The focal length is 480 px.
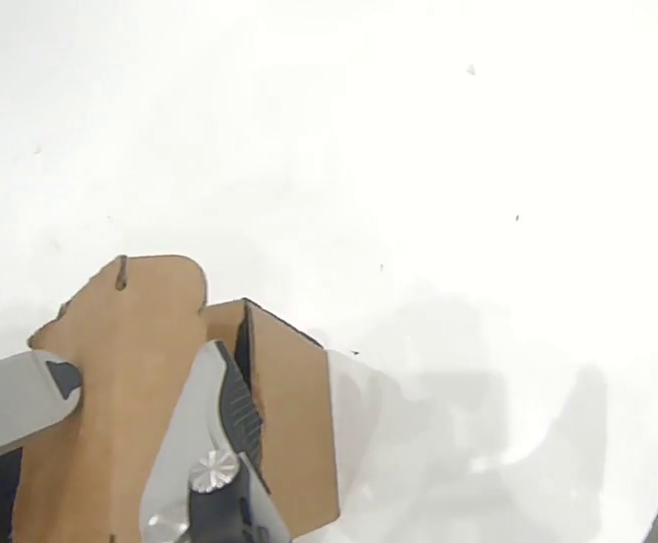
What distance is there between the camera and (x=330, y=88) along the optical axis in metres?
0.31

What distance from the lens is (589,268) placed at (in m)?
0.22

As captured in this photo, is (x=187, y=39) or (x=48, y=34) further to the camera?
(x=48, y=34)

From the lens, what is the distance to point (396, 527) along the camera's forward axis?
0.662 ft

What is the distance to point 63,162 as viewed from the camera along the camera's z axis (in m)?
0.34

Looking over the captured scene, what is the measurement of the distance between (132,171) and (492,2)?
0.25 metres

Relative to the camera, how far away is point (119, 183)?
12.75 inches

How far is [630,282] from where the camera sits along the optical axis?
0.21 m

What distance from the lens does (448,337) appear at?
228 millimetres

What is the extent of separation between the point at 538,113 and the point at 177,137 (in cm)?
21.9

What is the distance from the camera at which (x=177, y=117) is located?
33.3cm

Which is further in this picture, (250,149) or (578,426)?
(250,149)

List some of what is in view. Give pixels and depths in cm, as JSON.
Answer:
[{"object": "carton", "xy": [92, 445], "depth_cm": 14.2}]

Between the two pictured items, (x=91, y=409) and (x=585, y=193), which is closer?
(x=91, y=409)

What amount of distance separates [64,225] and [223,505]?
286 mm

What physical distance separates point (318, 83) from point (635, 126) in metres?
0.19

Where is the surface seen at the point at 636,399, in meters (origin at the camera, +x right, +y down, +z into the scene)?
(0.141, 0.058, 0.190)

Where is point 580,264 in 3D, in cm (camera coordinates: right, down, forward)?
(12.8, -0.5, 22.2)
